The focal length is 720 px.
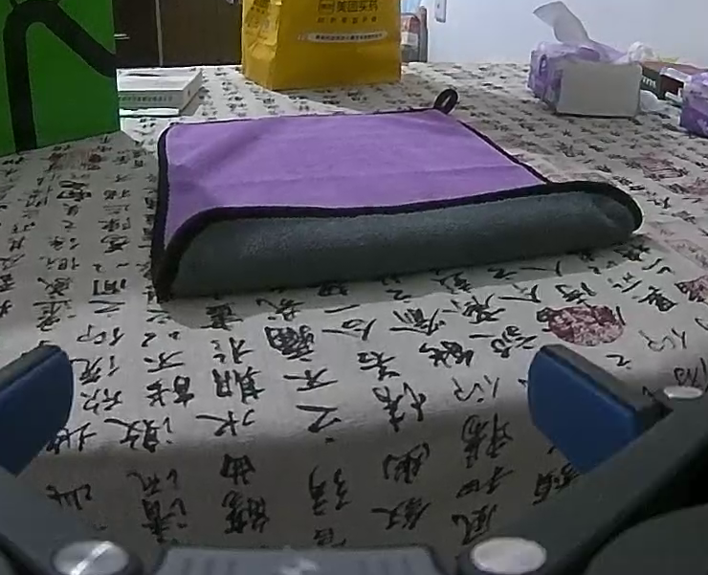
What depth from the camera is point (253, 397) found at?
11.47 inches

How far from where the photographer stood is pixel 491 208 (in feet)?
1.376

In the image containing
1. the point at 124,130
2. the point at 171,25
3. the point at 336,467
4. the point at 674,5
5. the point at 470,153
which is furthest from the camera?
the point at 171,25

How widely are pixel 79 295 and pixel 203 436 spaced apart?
0.453ft

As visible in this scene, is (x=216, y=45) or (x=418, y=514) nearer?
(x=418, y=514)

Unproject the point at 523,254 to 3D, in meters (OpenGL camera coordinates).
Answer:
(0.101, 0.018, -0.418)

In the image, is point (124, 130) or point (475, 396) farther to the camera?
point (124, 130)

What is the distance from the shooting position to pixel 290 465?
0.900ft

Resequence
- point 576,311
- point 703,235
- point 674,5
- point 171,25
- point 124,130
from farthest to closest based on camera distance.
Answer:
point 171,25 > point 674,5 > point 124,130 > point 703,235 > point 576,311

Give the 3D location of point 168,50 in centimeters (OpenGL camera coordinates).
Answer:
(-40.4, 51.3, -146.3)

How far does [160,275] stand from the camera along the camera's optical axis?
0.354 m

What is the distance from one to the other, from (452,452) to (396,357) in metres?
0.054

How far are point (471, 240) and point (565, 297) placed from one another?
2.52 inches

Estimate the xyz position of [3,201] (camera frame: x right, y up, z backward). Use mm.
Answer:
(-254, 57, -473)

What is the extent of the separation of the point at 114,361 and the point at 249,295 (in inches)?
3.44

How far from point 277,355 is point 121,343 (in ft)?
0.242

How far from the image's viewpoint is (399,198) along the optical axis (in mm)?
496

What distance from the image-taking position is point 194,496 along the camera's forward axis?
268 mm

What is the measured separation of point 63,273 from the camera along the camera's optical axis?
37.9 cm

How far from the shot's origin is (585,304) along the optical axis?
1.219 feet

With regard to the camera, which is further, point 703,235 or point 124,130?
point 124,130

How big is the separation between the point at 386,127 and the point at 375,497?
0.440 meters

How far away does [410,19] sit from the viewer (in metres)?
2.384
